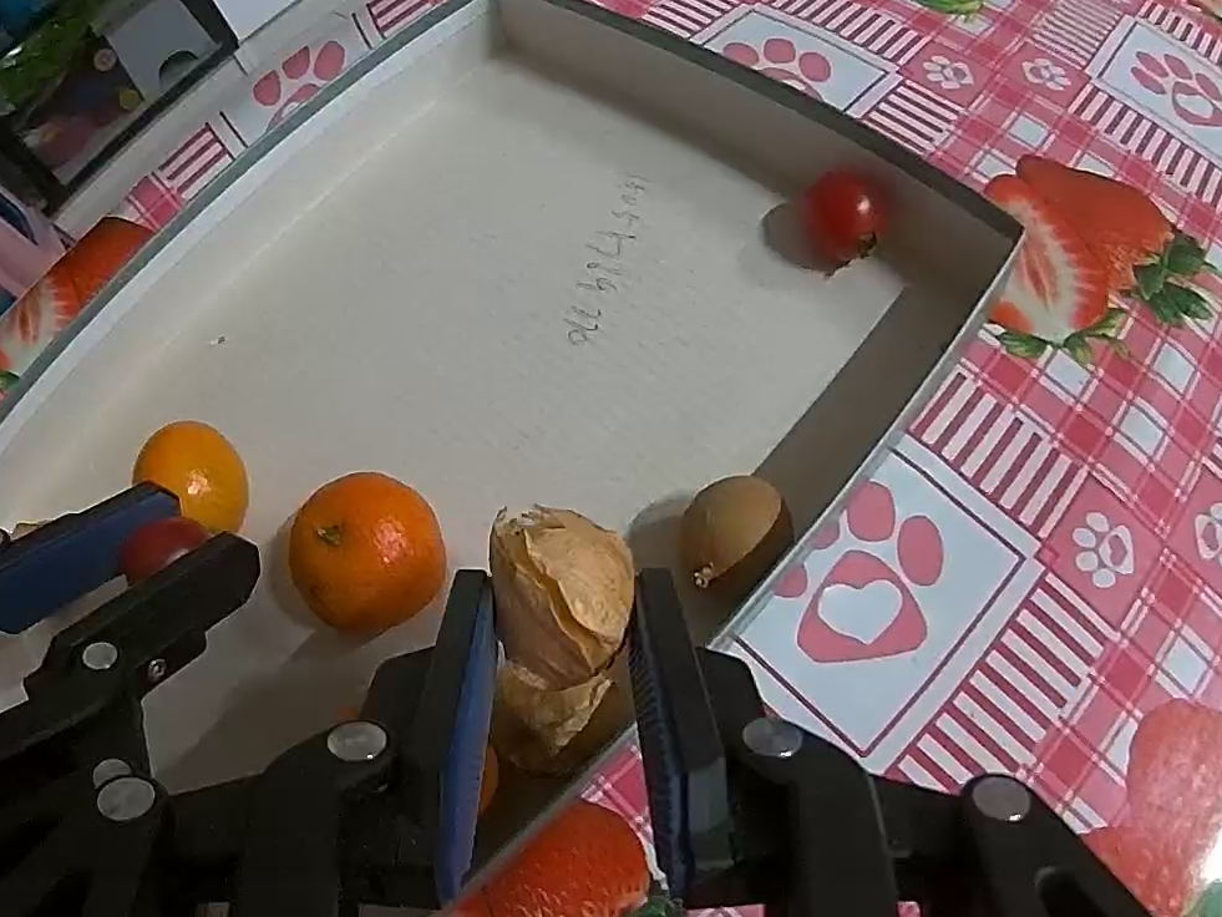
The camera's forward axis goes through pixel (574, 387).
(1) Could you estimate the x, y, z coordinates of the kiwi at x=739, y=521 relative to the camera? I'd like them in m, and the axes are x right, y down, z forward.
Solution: [0.038, 0.024, 0.154]
